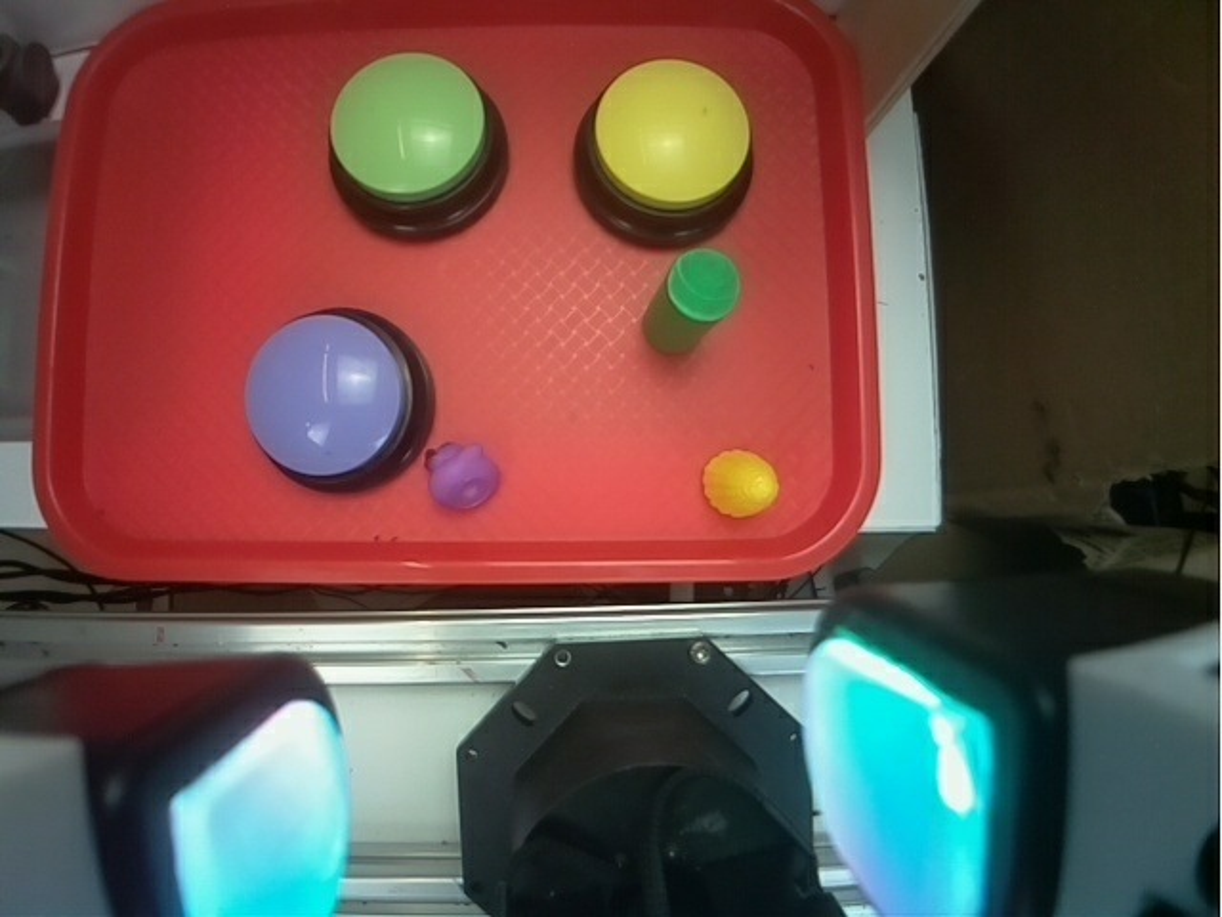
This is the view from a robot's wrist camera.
To list the green button at [409, 113] after the yellow button at [673, 128] when naming things across the image from one edge to the other, which edge, right or left, do you begin at?
Right.

Scanning the image column by column from left to right, which do you reach first, the yellow button at [673, 128] or the green button at [409, 113]?
The green button.

